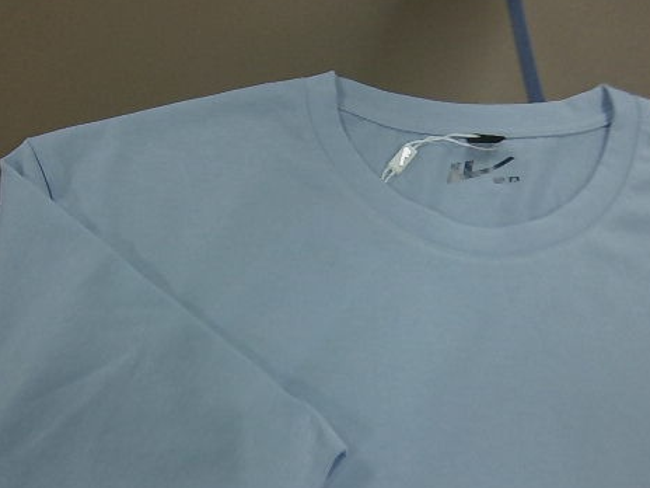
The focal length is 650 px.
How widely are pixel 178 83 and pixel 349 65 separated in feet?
0.319

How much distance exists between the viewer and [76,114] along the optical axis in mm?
336

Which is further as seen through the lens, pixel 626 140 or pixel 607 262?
pixel 626 140

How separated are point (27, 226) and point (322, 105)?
0.543 feet

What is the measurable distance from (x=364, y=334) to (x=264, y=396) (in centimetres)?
5.6

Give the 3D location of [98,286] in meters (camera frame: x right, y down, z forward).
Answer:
(-0.104, 0.020, 0.294)

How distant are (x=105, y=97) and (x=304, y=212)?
12.3 centimetres

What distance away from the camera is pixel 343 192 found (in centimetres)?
33.8

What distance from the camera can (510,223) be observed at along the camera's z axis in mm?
346

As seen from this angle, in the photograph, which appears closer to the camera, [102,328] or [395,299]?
[102,328]

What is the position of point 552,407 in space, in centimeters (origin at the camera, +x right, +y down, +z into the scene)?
(10.4, 7.5, 30.2)

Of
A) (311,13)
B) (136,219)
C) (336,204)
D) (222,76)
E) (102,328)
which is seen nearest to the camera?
(102,328)

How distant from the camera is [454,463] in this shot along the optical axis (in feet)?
0.926

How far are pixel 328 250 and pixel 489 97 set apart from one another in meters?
0.141

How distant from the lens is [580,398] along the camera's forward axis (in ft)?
1.005

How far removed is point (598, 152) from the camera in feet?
1.241

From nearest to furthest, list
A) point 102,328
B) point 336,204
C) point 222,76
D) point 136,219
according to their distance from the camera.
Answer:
1. point 102,328
2. point 136,219
3. point 336,204
4. point 222,76

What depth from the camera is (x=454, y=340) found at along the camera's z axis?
31.0 cm

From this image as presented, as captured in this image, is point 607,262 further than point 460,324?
Yes

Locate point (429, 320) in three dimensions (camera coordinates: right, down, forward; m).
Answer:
(0.050, 0.037, 0.313)

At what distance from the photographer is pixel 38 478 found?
251 mm

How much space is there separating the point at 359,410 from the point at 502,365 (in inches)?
2.87

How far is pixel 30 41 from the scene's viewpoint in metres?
0.352
